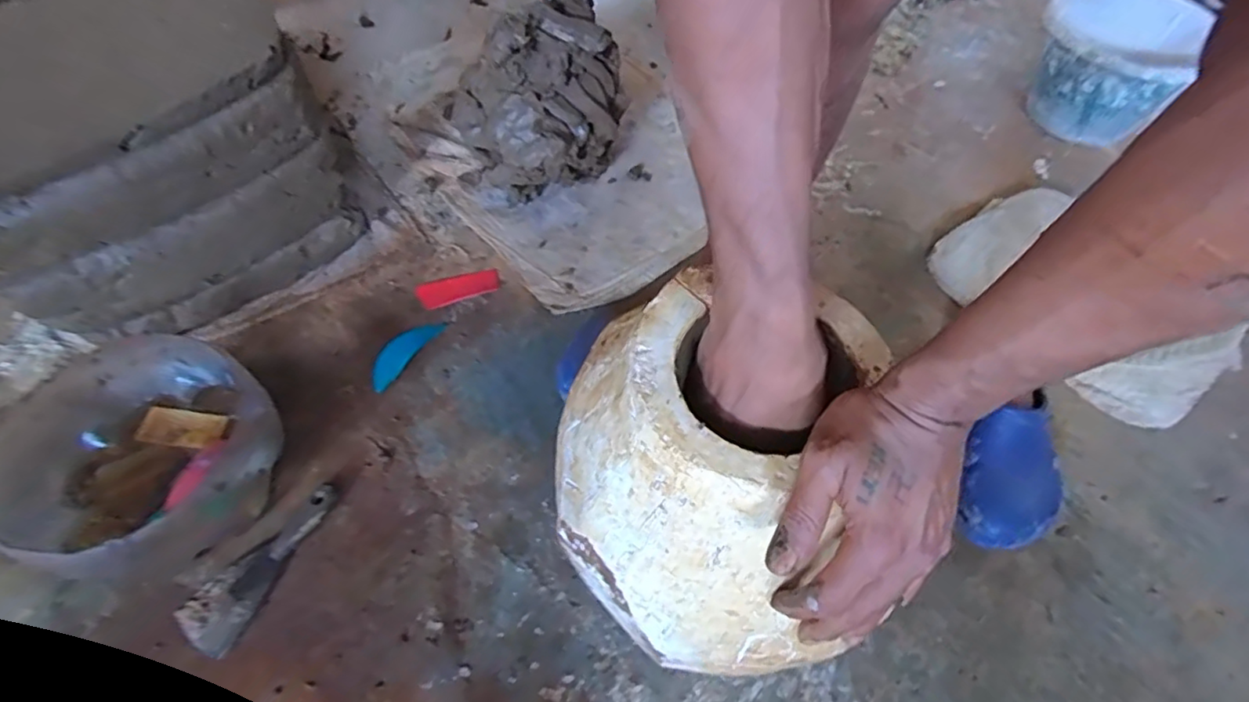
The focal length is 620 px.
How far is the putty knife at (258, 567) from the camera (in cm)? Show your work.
Edges: (337, 492), (190, 644)
Physical size across the line of sight ~ 22.3 cm
Size in the image = sqrt((337 - 190)**2 + (644 - 492)**2) = 211 px
Depth = focal length * physical size / size in the image = 620 * 22.3 / 211 = 65.5 cm
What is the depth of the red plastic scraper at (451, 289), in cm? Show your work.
Edges: (417, 299), (499, 278)
Physical size across the line of sight ~ 11.9 cm
Size in the image = sqrt((499 - 417)**2 + (299 - 278)**2) = 85 px
Depth = focal length * physical size / size in the image = 620 * 11.9 / 85 = 86.8 cm
